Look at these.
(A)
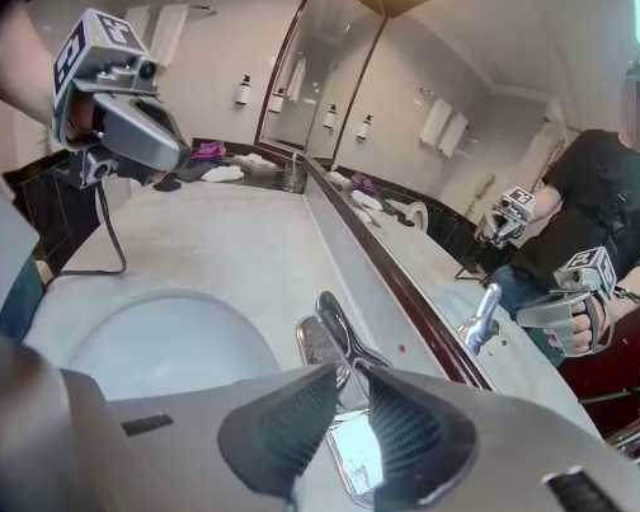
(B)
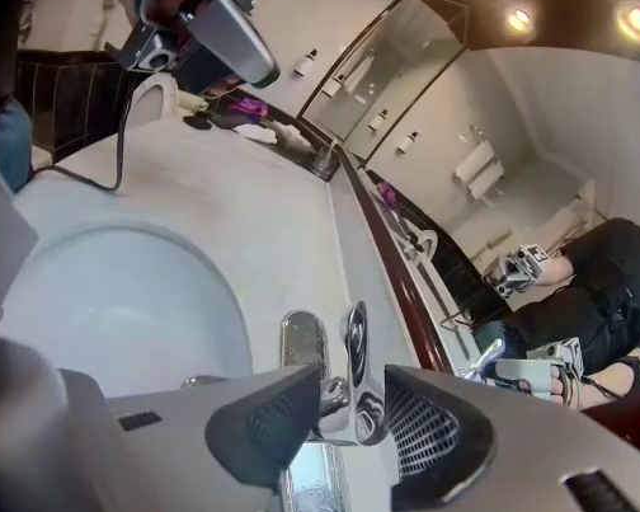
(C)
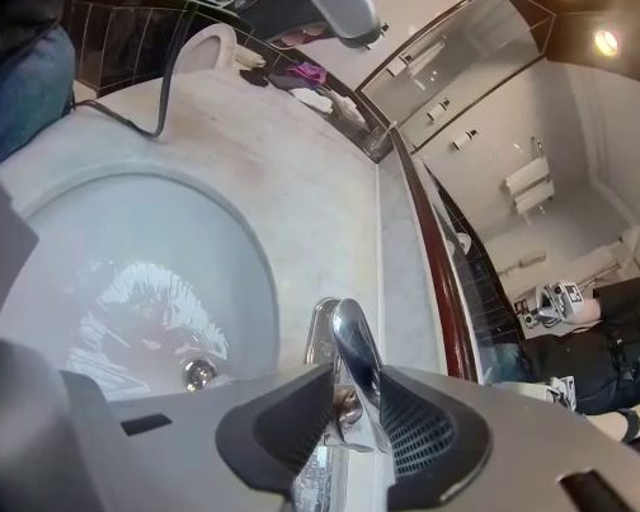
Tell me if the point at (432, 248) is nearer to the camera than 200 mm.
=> Nope
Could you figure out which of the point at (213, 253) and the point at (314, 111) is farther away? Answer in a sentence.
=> Of the point at (213, 253) and the point at (314, 111), the one sitting further away is the point at (314, 111).
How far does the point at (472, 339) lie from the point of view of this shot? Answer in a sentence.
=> The point at (472, 339) has a depth from the camera of 160 mm.
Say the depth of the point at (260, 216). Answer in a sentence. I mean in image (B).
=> Relative to the camera, the point at (260, 216) sits at a depth of 393 mm.
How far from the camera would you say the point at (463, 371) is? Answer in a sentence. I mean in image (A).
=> The point at (463, 371) has a depth from the camera of 139 mm.
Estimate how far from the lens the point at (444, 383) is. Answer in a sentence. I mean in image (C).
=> The camera is separated from the point at (444, 383) by 60 mm.
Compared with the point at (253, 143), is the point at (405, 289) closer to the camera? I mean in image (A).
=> Yep
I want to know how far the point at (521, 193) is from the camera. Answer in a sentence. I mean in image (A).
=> The camera sees the point at (521, 193) at a depth of 322 mm.
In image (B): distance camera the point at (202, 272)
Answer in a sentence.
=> The z-distance from the camera to the point at (202, 272) is 248 mm.
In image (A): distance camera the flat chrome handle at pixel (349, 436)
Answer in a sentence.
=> The photo places the flat chrome handle at pixel (349, 436) at a depth of 165 mm.
